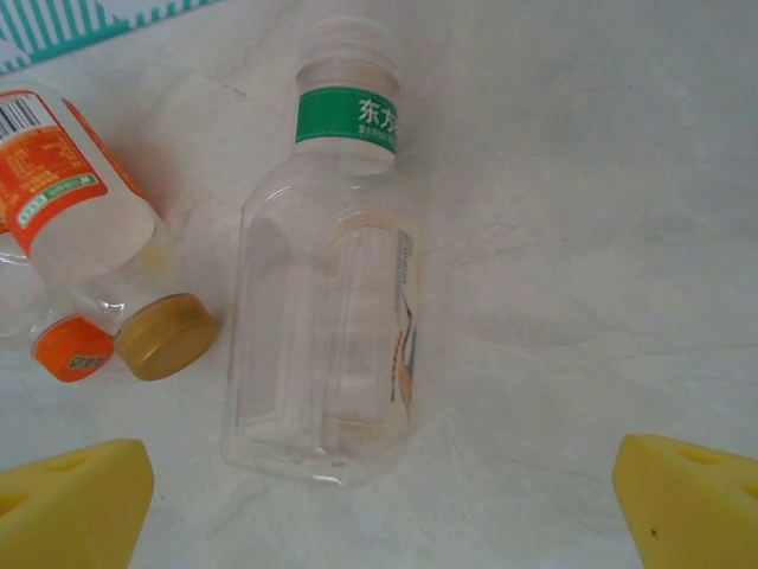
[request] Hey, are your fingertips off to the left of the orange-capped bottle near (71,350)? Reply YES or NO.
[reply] NO.
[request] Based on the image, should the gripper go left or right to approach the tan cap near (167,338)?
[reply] Left.
